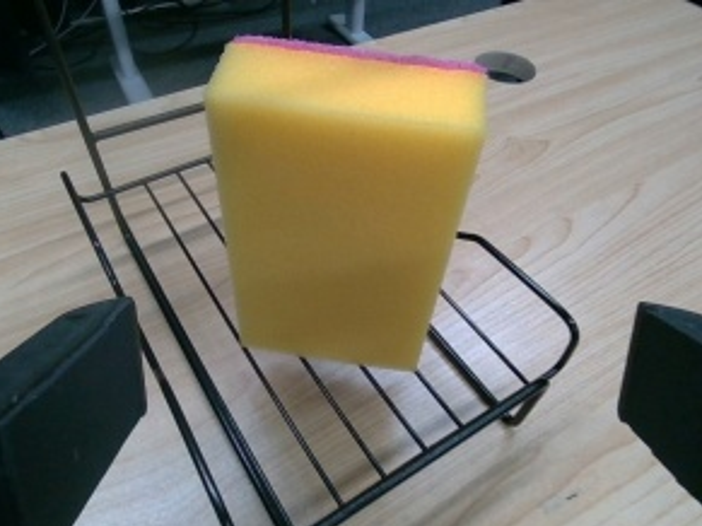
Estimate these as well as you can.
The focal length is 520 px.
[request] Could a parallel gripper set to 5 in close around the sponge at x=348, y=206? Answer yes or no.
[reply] yes
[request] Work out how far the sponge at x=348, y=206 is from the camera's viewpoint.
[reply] 14 cm from the camera.
